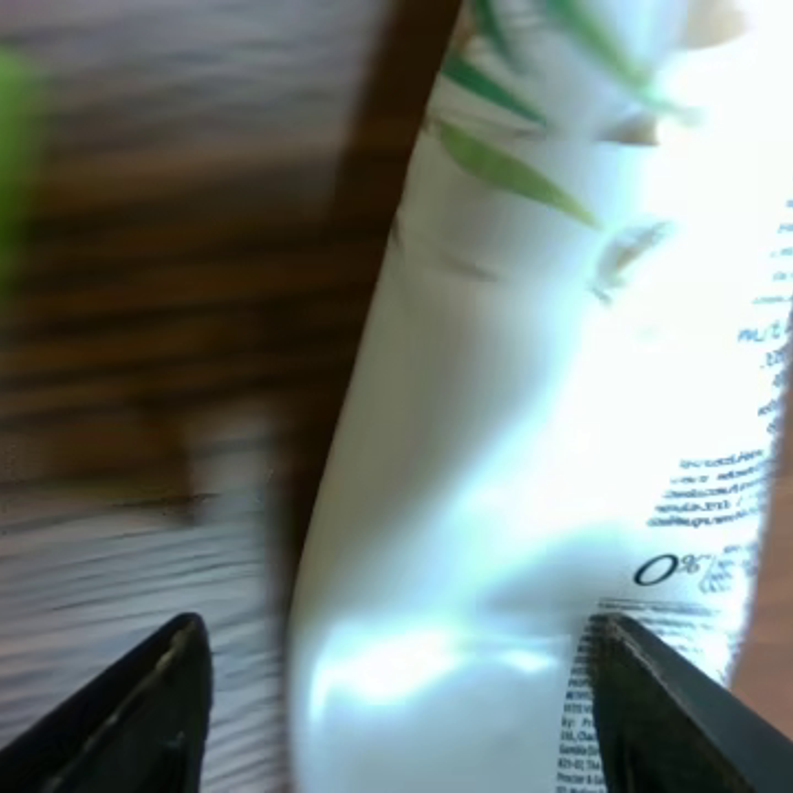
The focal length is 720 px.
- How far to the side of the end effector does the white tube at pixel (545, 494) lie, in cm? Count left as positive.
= -2.0
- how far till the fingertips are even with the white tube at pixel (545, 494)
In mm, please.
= 12
